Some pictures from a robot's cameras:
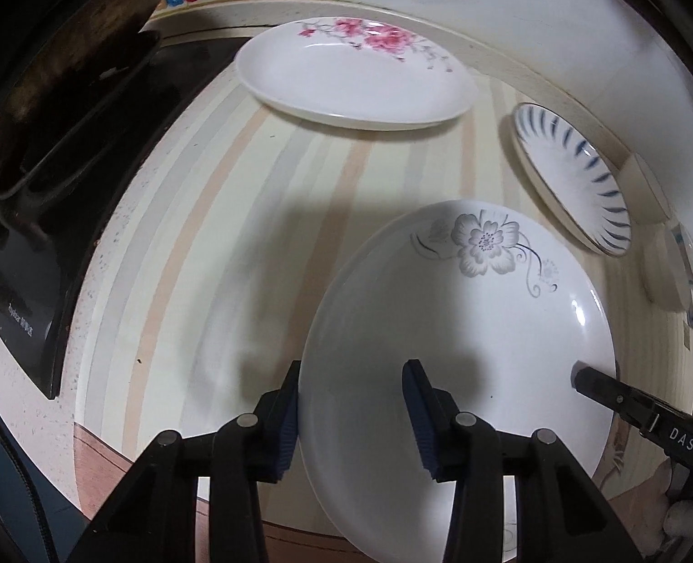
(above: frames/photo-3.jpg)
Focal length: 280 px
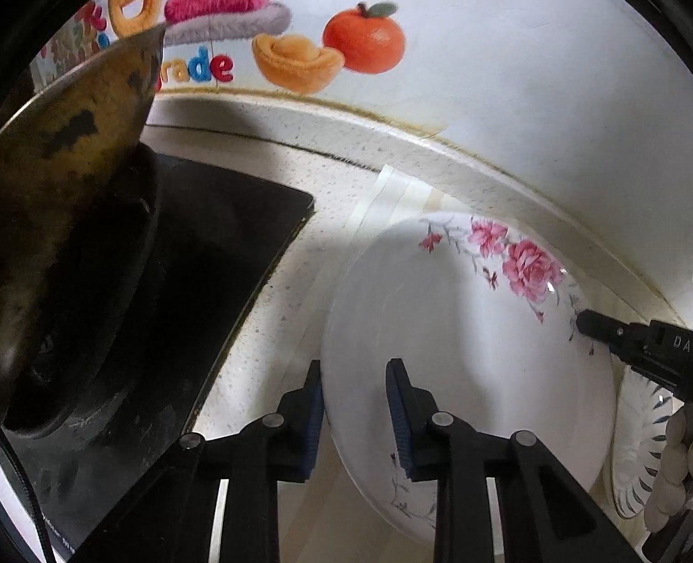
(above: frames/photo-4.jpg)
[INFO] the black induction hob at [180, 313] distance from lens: 16 cm
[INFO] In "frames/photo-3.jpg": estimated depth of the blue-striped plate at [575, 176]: 22 cm
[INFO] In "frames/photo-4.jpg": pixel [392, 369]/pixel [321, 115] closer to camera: pixel [392, 369]
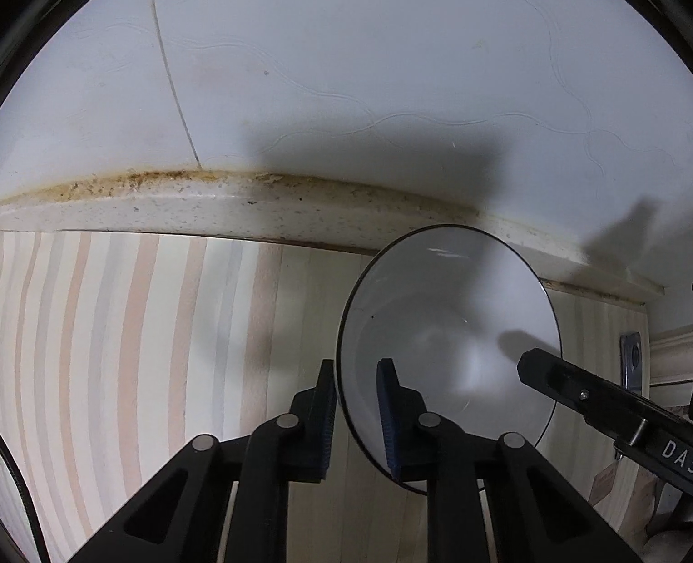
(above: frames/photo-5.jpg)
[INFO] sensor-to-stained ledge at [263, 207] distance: 15 cm
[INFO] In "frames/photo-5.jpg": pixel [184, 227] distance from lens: 15 cm
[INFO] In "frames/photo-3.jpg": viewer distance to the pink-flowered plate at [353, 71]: 23 cm
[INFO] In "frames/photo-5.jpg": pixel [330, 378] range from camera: 10 cm
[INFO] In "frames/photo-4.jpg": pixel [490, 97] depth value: 16 cm
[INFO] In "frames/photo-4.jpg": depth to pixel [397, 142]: 22 cm
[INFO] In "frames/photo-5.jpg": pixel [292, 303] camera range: 16 cm
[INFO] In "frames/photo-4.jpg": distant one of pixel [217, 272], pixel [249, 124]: pixel [249, 124]
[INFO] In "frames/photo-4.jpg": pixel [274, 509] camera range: 5 cm
